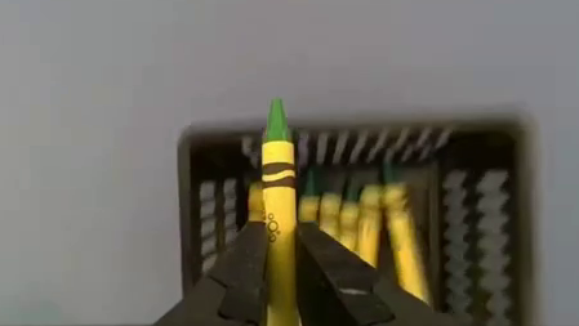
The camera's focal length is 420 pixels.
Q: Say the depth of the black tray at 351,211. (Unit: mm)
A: About 176 mm.
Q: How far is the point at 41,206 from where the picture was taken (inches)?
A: 7.9 in or so.
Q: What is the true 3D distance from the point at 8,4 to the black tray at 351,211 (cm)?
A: Just about 19.5 cm.
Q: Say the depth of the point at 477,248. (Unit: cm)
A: I'd say 15.9 cm.
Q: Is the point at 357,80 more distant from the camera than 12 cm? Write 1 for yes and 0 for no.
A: 1
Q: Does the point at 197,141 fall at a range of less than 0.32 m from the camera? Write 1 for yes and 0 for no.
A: 1
